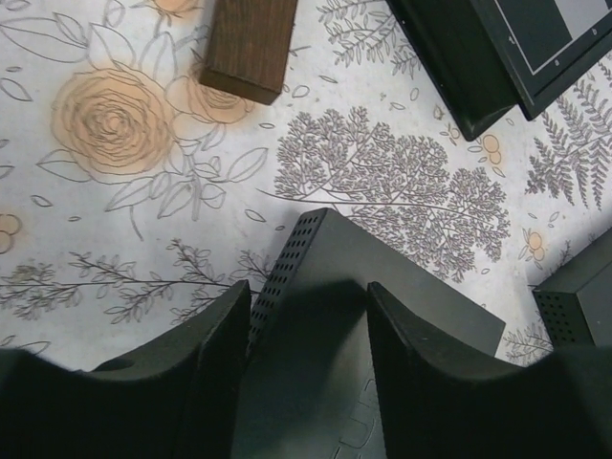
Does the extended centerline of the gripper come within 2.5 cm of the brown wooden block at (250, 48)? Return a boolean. false
